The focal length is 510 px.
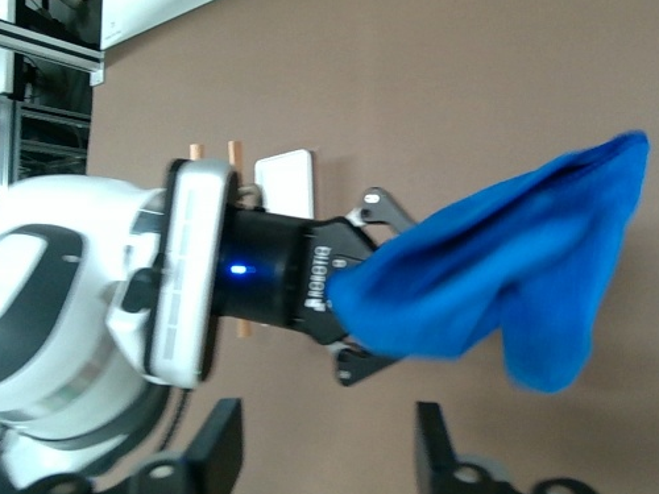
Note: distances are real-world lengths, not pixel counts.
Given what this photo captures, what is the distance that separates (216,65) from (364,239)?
67.0cm

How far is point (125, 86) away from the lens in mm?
1037

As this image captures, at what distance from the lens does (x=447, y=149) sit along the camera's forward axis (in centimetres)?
54.8

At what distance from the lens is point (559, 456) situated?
0.464 meters

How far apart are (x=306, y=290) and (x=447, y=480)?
0.166m

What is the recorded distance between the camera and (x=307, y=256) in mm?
272

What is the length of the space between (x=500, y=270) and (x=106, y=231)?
8.67 inches

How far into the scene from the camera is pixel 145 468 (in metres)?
0.118

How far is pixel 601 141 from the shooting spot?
44.4cm

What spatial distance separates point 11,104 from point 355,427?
1.456 metres

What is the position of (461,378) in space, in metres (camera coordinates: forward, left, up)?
(0.531, -0.140, -0.139)

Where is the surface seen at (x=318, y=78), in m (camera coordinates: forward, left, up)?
(0.682, 0.014, 0.226)

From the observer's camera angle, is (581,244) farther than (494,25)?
No

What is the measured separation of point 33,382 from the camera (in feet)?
0.894

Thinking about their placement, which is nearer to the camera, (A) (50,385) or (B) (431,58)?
(A) (50,385)

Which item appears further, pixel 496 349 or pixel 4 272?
pixel 496 349

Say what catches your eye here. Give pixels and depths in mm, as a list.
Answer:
- towel [506,274]: 176 mm

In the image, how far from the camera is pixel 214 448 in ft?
0.435
